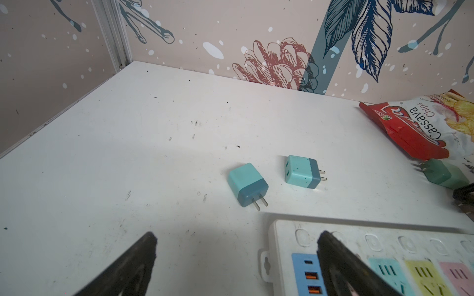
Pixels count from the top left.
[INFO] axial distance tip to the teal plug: 11.4 cm
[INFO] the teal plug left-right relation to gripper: right
